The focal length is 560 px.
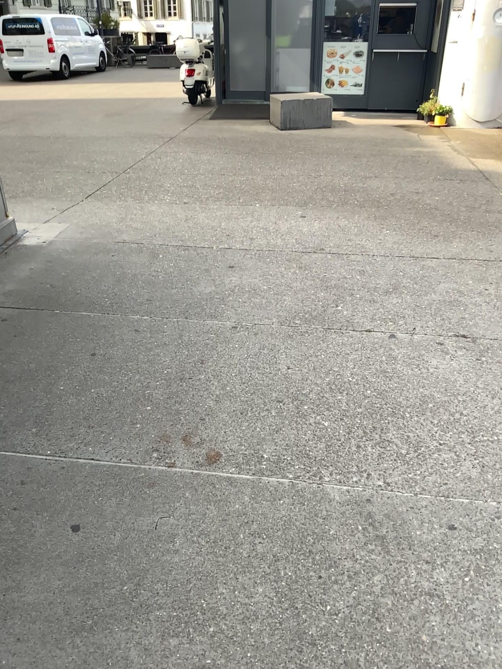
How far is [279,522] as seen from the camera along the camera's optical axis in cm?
180

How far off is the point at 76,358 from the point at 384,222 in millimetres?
2909

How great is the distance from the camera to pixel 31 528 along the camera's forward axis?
1.78 m

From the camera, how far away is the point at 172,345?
112 inches

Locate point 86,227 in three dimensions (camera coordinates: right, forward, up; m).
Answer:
(-1.34, 4.54, 0.82)

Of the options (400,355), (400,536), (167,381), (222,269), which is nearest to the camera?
(400,536)

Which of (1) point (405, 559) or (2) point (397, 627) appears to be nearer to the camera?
(2) point (397, 627)

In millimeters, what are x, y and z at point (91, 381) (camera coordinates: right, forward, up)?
(-723, 2539, -248)

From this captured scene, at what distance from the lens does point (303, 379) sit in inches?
100

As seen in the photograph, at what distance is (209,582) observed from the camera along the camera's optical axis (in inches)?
62.9

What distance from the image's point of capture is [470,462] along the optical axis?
2.04 meters

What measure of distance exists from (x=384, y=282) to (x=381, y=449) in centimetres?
164

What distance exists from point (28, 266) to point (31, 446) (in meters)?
2.02

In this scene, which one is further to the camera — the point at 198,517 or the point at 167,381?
the point at 167,381

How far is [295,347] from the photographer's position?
2.80 meters

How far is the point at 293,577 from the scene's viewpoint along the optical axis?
5.28 ft

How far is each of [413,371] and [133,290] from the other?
177 cm

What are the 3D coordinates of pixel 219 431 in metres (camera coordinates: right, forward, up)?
(-0.12, 2.22, -0.42)

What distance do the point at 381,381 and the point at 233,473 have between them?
0.88m

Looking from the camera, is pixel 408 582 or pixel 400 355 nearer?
pixel 408 582

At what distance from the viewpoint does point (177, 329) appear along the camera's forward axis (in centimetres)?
298

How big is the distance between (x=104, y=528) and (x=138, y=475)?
25 centimetres

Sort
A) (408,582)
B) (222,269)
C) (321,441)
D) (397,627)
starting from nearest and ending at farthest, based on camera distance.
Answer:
(397,627) → (408,582) → (321,441) → (222,269)
